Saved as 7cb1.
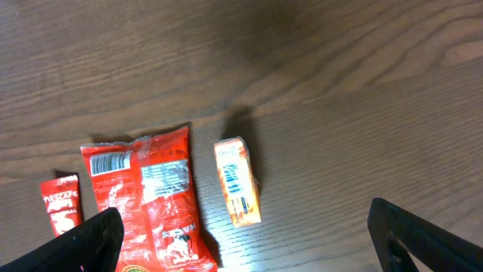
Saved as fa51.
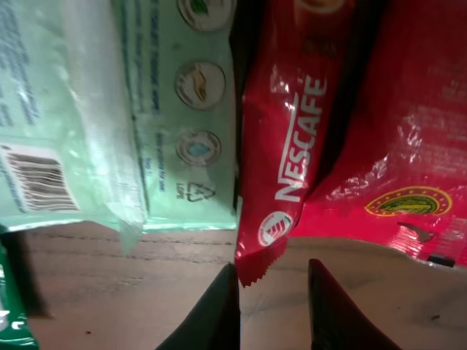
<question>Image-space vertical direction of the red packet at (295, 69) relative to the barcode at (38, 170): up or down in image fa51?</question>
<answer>Up.</answer>
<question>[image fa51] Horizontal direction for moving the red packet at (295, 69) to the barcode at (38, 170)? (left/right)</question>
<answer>Left.</answer>
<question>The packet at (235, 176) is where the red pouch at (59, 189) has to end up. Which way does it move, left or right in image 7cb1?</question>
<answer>Right.</answer>
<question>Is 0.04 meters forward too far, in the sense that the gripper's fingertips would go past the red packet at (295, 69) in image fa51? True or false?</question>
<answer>True.</answer>
